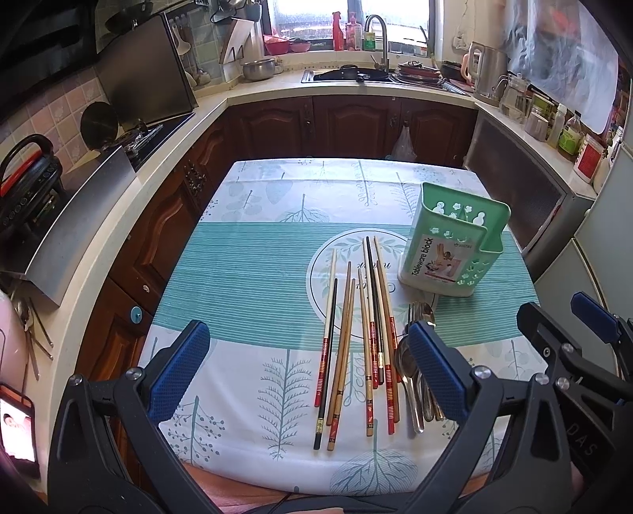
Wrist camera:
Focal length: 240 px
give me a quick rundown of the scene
A kitchen with counters wrapping around a cloth-covered table, seen from between two grippers with blue pads. Chopsticks, some metal spoons and a green plastic holder are on the table. The sink is under the window at the back, with cookware and bottles along the counters.
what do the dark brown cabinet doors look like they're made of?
wood, or a wood-look finish
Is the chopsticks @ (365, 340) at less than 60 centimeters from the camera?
yes
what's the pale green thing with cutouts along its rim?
a basket-style utensil holder
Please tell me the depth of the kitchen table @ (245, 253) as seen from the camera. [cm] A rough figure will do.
roughly 44 centimeters
